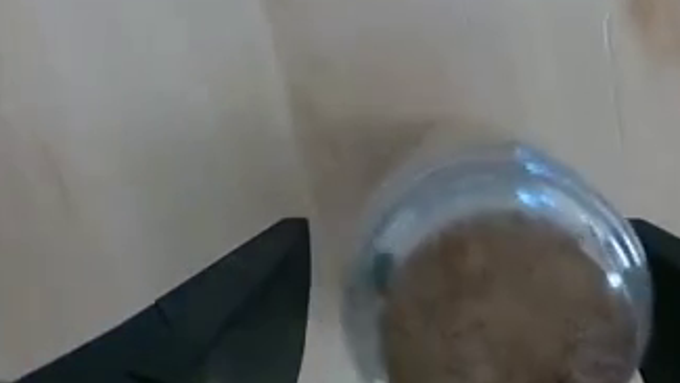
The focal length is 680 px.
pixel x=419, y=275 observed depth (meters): 0.082
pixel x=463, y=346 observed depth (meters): 0.082
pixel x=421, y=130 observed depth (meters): 0.133
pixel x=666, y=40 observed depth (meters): 0.126
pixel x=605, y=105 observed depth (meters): 0.129
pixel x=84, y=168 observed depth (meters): 0.140
